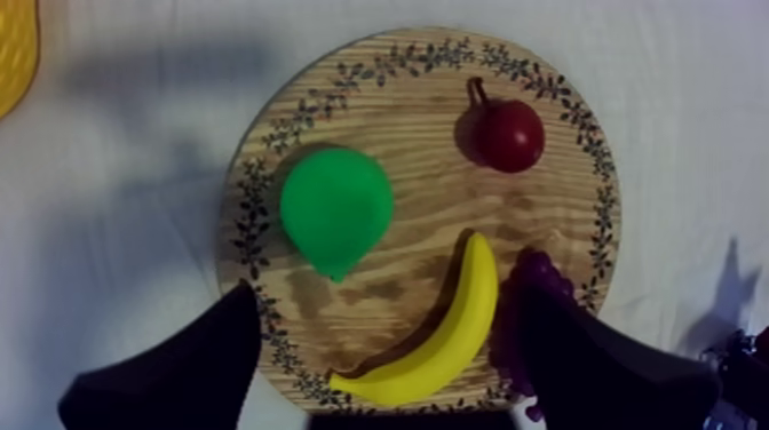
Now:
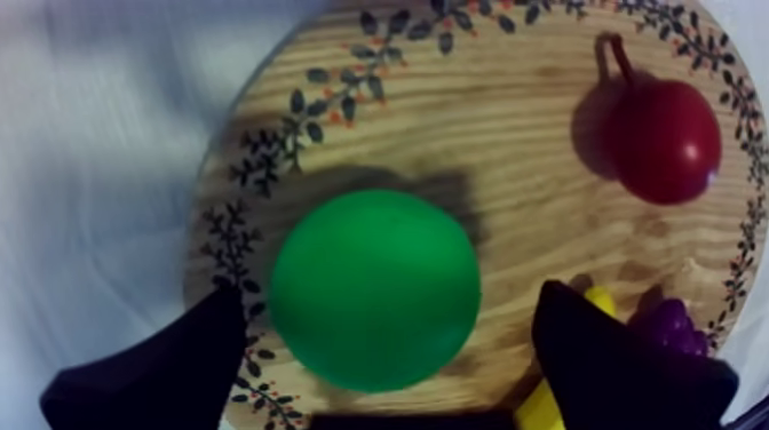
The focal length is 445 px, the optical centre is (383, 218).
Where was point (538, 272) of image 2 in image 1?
[438, 223]
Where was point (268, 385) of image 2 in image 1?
[261, 288]
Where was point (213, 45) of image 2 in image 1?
[259, 72]
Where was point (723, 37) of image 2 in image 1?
[560, 77]
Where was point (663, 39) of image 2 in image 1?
[513, 80]
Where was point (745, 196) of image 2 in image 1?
[593, 185]
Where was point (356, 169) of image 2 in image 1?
[329, 145]
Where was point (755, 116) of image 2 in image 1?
[594, 128]
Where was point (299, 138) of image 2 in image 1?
[301, 125]
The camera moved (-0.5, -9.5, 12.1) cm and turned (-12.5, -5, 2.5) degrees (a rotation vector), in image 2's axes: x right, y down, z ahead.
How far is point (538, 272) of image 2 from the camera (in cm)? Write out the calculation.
In image 1: (438, 223)
Lens distortion: small
Without the rotation = (438, 223) rotated by (12.5, 5, -2.5) degrees = (478, 120)
Parallax in y = 120 - 272 = -152 px
Pixels from centre = 120 - 218 = -98 px
Depth = (focal length × move down - pixels from centre × move ahead) / parallax = (445 × (-9.5) - (-98) × 12.1) / (-152) = (-4227.5 - (-1185.8)) / (-152) = -3041.7 / (-152) = 20.0 cm
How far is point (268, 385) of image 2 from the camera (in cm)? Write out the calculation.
In image 1: (261, 288)
Lens distortion: too large to triangulate
Estimated depth ≈ 19.7 cm
